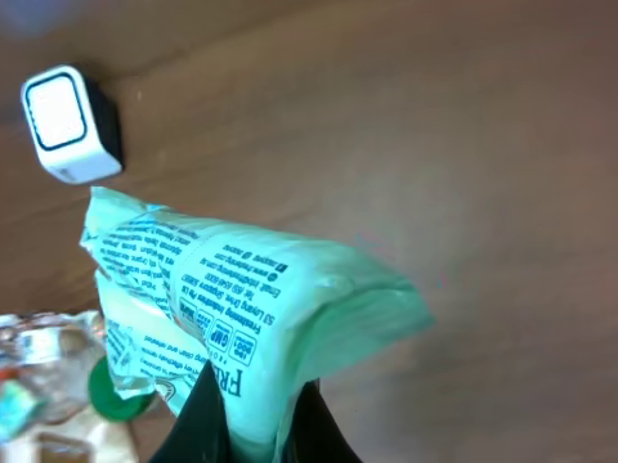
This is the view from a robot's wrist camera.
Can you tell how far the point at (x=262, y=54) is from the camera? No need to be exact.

52 centimeters

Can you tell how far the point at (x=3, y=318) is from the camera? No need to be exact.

45 centimeters

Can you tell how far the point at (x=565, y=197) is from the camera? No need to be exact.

43 centimeters

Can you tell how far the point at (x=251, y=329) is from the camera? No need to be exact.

7 centimeters

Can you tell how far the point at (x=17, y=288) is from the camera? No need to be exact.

53 centimeters

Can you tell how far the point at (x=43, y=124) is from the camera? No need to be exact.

48 centimeters

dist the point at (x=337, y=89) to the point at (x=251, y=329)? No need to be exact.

47 centimeters

